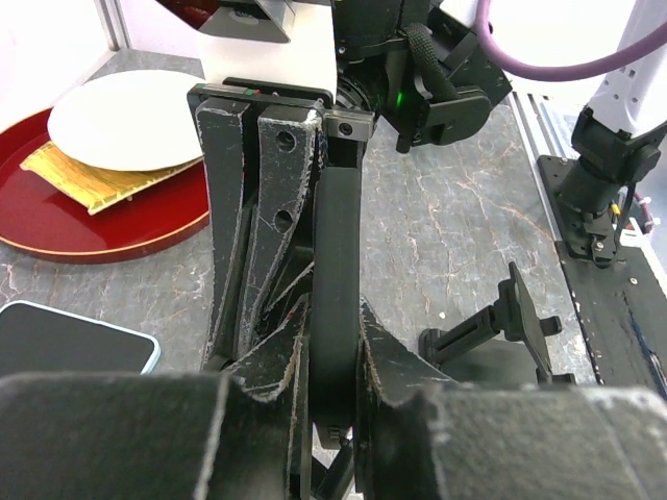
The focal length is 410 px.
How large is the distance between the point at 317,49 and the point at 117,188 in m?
0.376

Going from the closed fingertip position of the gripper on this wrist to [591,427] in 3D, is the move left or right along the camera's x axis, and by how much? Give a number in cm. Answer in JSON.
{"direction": "right", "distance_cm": 2.2}

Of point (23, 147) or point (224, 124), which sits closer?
point (224, 124)

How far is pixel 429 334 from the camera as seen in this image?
38.3 centimetres

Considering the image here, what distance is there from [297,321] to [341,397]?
0.088 feet

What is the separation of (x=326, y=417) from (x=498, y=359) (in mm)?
336

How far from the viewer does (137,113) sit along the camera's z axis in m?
0.523

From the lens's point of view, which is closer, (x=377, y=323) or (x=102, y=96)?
(x=377, y=323)

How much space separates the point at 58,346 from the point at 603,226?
24.15 inches

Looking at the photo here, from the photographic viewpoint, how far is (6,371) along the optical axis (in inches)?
12.95

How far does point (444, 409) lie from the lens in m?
0.033

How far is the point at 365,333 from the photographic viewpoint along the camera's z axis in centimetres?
10.4

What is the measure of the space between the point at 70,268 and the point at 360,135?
0.380 meters

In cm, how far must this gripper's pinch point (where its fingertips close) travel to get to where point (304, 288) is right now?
6.2

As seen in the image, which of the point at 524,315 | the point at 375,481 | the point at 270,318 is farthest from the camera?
the point at 524,315

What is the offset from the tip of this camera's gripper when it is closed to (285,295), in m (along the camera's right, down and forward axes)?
(-0.024, 0.002, 0.046)

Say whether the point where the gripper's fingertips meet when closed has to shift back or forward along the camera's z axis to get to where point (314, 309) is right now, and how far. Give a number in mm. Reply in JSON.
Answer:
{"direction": "back", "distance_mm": 51}

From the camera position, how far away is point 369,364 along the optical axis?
0.086 meters

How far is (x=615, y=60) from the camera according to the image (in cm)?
20.4

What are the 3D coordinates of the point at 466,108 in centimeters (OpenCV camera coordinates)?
(7.9, -8.9, 25.3)

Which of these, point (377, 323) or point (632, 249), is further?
point (632, 249)

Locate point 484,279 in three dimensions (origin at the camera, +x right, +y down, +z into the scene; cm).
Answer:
(16.2, 3.2, 45.9)

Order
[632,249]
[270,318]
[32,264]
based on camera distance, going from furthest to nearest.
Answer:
[632,249] > [32,264] > [270,318]

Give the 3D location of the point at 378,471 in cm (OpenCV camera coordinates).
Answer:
(0.6, 3.4, 6.3)

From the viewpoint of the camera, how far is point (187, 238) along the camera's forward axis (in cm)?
45.0

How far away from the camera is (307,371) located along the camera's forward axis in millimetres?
94

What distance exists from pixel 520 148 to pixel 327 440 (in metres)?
0.638
